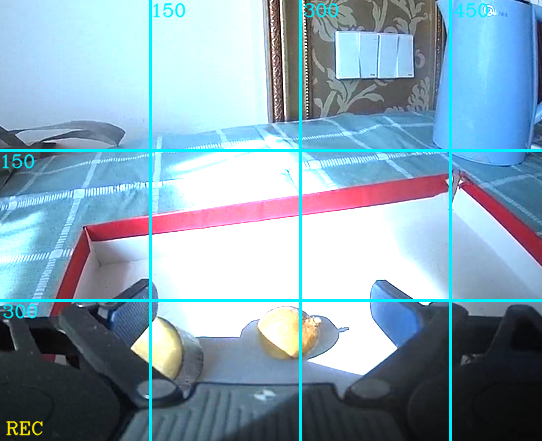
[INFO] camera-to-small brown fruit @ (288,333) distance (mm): 179
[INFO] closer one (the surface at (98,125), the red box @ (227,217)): red box @ (227,217)
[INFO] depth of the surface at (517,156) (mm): 415
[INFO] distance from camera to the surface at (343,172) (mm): 402
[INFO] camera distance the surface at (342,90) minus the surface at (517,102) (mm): 263
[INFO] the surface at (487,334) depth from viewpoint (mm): 84
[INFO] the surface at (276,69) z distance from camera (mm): 585
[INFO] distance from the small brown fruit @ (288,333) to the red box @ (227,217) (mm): 119
